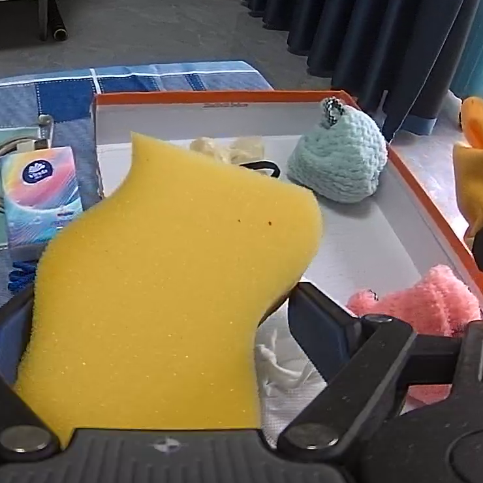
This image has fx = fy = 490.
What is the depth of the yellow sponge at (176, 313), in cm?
12.7
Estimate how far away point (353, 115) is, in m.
0.352
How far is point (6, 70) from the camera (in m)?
1.221
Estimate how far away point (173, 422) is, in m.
0.098
